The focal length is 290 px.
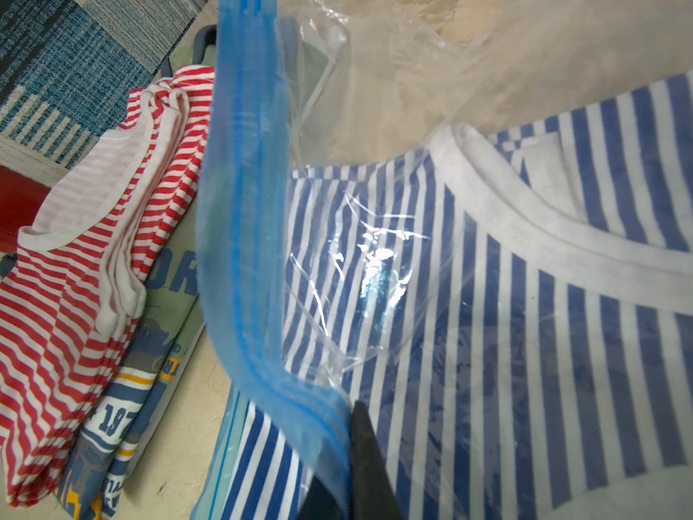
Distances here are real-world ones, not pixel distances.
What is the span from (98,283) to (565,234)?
0.873 ft

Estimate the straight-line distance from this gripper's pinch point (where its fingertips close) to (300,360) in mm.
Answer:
65

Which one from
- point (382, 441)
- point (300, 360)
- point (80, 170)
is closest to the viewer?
point (382, 441)

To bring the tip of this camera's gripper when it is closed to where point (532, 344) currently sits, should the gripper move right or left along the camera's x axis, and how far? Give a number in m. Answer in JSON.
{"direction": "right", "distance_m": 0.073}

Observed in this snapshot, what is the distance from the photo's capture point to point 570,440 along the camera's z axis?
104 millimetres

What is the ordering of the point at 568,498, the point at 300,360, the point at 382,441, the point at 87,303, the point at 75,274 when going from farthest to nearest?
the point at 75,274 > the point at 87,303 > the point at 300,360 > the point at 382,441 > the point at 568,498

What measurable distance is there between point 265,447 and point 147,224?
0.553 ft

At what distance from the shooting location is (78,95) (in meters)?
0.466

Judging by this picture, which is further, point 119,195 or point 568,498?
point 119,195

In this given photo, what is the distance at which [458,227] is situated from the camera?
0.456 ft

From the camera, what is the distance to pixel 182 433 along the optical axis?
180mm

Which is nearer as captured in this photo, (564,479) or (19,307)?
(564,479)

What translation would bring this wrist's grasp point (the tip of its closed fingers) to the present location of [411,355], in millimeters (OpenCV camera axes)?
(29, -9, 41)

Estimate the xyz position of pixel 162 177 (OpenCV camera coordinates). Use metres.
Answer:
(-0.153, -0.064, 0.242)

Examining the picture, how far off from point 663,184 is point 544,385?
0.276 feet

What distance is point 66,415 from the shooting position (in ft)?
0.555

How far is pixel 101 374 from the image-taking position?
17.6cm

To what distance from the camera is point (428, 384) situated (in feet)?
0.427

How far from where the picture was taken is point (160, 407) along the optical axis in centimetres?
18.8

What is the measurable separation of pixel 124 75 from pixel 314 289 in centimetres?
58.5

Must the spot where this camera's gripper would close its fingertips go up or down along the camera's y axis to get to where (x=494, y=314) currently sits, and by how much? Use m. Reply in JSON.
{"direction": "up", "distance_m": 0.028}

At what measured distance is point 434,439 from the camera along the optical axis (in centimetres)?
12.2

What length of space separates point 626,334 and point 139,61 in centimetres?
70.9

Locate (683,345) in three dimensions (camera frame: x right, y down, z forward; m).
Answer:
(0.113, 0.027, 0.097)

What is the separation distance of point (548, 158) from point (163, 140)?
0.272m

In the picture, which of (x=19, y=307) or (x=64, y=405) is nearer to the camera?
(x=64, y=405)

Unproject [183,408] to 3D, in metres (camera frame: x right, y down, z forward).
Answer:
(-0.104, 0.088, 0.187)
